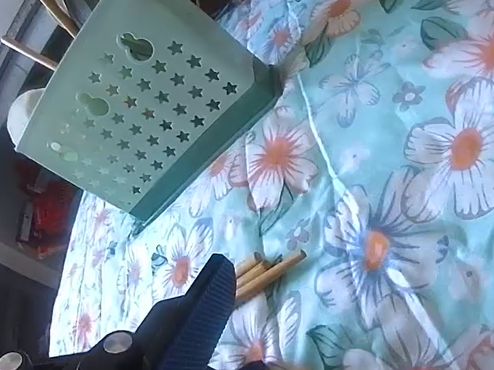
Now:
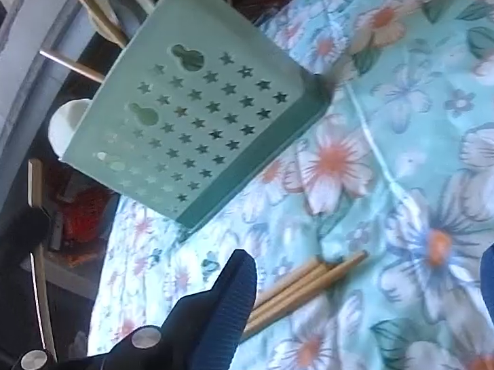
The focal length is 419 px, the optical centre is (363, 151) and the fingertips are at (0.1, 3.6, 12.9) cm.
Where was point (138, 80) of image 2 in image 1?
[88, 70]
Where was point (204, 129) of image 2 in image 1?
[154, 120]
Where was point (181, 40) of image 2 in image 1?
[130, 29]
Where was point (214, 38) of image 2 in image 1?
[163, 27]
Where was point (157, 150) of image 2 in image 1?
[108, 141]
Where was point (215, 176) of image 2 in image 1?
[166, 168]
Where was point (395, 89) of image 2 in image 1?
[344, 81]
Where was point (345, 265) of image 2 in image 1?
[283, 265]
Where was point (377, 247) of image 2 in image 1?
[315, 247]
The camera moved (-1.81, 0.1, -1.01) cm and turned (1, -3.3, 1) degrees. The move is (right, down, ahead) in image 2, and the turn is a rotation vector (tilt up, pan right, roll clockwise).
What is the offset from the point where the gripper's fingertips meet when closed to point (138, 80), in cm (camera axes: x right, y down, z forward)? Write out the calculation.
Same point in image 1: (88, 70)
Lens distortion: too large to triangulate
Depth ≈ 25.8 cm
Right of the camera ≈ -15.7 cm
Down from the camera ≈ -4.9 cm
Offset = (right, down, depth) − fingertips = (-15.7, -4.9, 25.8) − (0.1, 3.6, 12.9) = (-15.8, -8.5, 12.9) cm
Would the fingertips close on that exact spot? no
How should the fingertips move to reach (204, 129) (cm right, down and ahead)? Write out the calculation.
Same point in image 1: (154, 120)
Lens distortion: too large to triangulate
Depth ≈ 29.7 cm
Right of the camera ≈ -11.9 cm
Down from the camera ≈ -1.7 cm
Offset = (right, down, depth) − fingertips = (-11.9, -1.7, 29.7) − (0.1, 3.6, 12.9) = (-12.0, -5.3, 16.8) cm
Would the fingertips close on that exact spot? no
